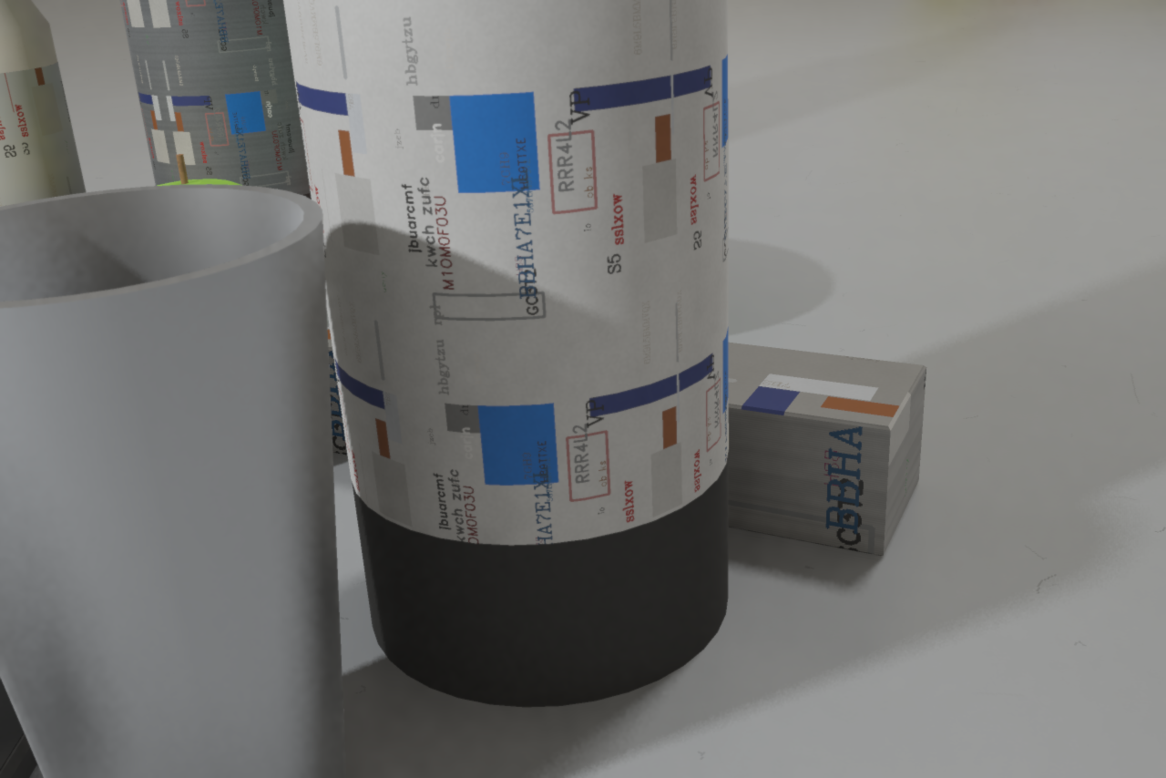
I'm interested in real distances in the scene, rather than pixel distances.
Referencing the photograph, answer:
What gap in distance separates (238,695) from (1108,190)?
582 millimetres

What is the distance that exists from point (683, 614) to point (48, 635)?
131 millimetres

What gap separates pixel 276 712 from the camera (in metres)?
0.19

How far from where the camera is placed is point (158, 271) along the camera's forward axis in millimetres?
215

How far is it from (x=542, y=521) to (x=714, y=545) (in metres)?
0.05

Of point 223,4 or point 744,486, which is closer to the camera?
point 744,486

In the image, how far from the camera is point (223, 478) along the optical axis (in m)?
0.17

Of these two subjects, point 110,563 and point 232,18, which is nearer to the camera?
point 110,563

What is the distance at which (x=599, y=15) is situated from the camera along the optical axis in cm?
19.9

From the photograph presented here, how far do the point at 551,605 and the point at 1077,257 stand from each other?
1.247 ft

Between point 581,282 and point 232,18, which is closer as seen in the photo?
point 581,282

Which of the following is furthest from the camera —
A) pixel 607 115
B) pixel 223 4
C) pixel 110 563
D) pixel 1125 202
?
pixel 1125 202

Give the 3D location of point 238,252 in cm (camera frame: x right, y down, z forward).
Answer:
(-6.2, -2.5, 21.1)

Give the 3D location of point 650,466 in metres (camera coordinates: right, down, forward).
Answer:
(0.014, 0.016, 0.236)

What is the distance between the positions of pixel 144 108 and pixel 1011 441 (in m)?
0.40

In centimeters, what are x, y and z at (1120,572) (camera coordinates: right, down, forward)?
(13.2, 4.5, 28.7)

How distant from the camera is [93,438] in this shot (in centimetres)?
15.8

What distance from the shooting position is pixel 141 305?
0.15m

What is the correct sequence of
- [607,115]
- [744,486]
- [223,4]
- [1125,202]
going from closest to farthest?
[607,115] < [744,486] < [223,4] < [1125,202]

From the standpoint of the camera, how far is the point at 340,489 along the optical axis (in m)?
0.35

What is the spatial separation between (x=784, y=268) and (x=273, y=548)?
385mm

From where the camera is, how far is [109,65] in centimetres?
145.4

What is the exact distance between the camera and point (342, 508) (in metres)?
0.34
